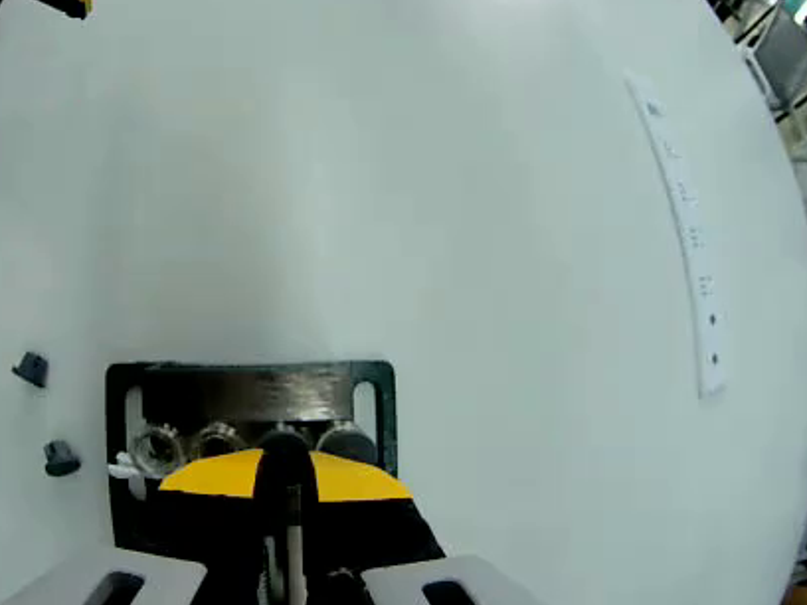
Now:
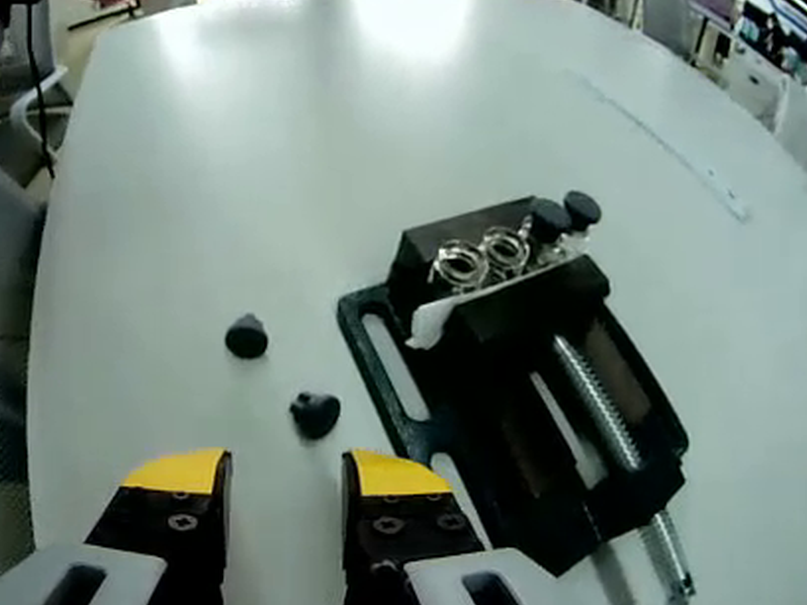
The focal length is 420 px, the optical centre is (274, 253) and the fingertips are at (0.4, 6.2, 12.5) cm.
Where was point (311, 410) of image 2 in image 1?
[53, 465]
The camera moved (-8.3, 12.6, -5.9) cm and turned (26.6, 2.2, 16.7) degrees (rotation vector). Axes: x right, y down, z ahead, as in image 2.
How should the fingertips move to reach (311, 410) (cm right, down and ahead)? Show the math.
Same point in image 1: (53, 465)
Lens distortion: too large to triangulate
Depth by eye ≈ 15.0 cm
Right of the camera ≈ 1.4 cm
Down from the camera ≈ 5.9 cm
From the fingertips = (right, down, depth) - fingertips = (1.4, 5.9, 15.0) - (0.4, 6.2, 12.5) = (1.0, -0.3, 2.5) cm
Between the fingers? no
